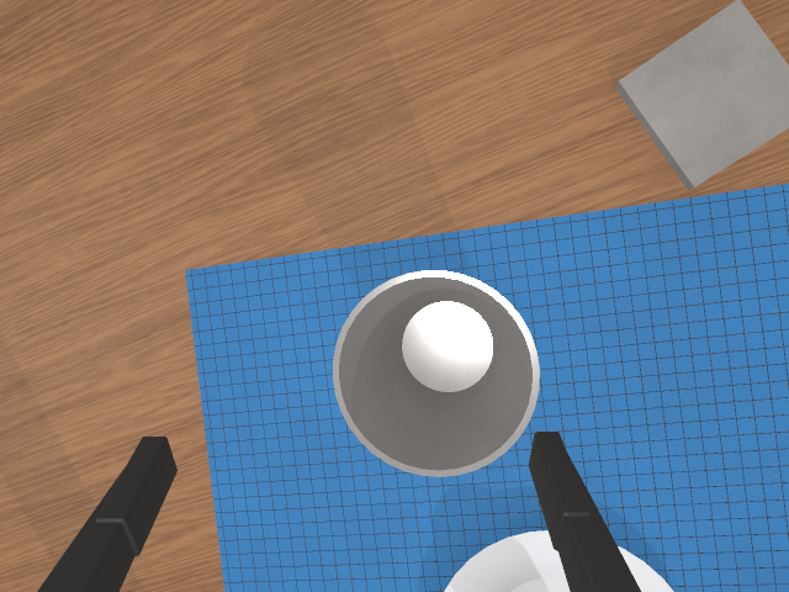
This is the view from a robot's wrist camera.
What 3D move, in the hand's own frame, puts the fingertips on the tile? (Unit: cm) 19.5 cm right, 5.1 cm up, 21.6 cm forward
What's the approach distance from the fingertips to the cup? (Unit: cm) 16.3 cm
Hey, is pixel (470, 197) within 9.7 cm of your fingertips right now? No
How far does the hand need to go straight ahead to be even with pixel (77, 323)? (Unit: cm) 22.3 cm
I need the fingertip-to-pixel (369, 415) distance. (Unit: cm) 12.0 cm
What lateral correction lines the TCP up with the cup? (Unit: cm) 3.9 cm right
